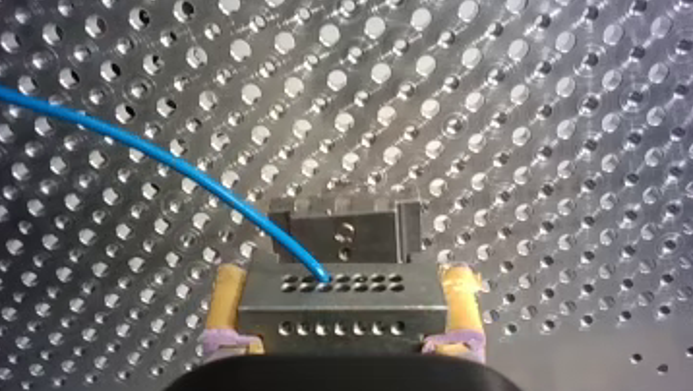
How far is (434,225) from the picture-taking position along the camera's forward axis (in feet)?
1.053

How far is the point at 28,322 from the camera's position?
34.2 centimetres

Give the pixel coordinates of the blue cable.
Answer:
[119, 136]

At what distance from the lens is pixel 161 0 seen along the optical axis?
0.269 metres

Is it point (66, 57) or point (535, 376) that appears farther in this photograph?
point (535, 376)

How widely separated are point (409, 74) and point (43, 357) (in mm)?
276

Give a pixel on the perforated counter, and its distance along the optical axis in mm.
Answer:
(552, 99), 292 mm

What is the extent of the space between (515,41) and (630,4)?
53 mm

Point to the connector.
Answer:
(335,306)

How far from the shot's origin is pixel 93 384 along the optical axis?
1.189 ft

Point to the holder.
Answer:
[345, 231]

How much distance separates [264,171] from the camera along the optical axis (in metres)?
0.308

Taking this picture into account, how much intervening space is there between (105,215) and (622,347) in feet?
1.018

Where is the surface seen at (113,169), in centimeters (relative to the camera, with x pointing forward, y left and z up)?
(30.3, 12.2, 1.4)

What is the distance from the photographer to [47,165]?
30.1 centimetres

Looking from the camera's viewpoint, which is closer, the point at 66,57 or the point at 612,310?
the point at 66,57

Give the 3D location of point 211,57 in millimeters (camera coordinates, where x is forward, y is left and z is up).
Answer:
(279, 64, 66)

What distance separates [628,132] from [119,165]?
10.30 inches

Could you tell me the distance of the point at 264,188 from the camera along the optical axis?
30.9 cm

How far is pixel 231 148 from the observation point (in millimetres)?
299
